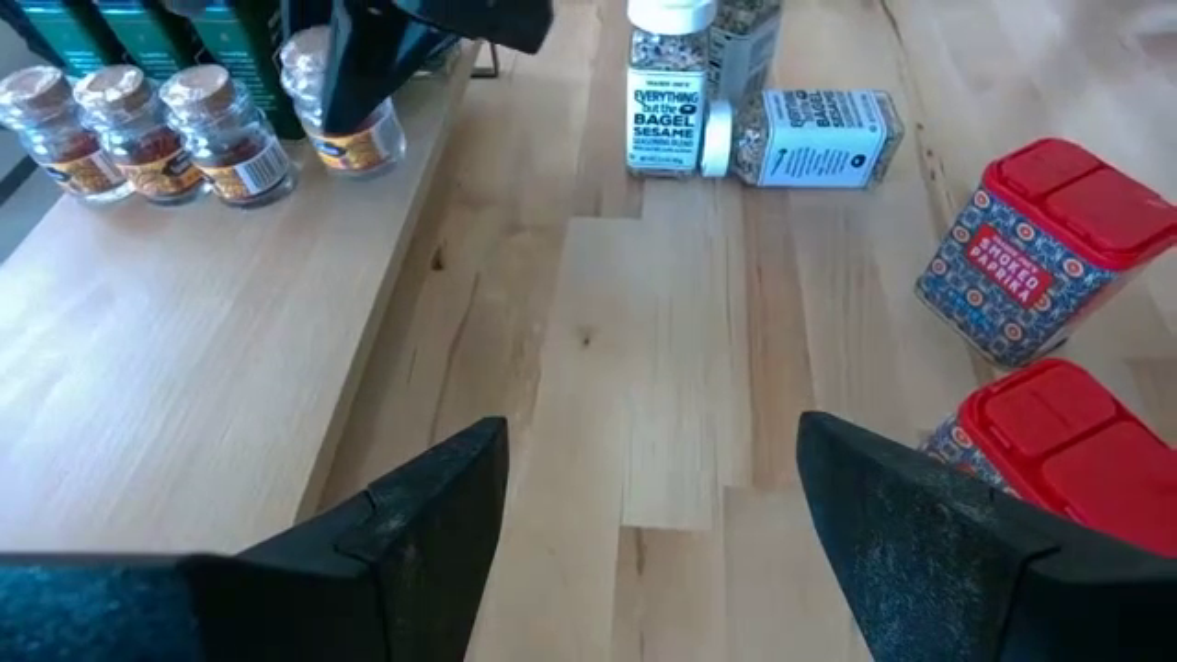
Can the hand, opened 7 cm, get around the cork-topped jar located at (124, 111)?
yep
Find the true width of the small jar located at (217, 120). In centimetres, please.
4.0
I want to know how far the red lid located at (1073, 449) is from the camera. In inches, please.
7.0
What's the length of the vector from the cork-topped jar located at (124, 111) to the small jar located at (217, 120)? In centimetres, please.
4.3
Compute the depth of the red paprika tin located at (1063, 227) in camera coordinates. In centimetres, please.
23.2
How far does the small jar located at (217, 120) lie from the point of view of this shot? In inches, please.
10.7
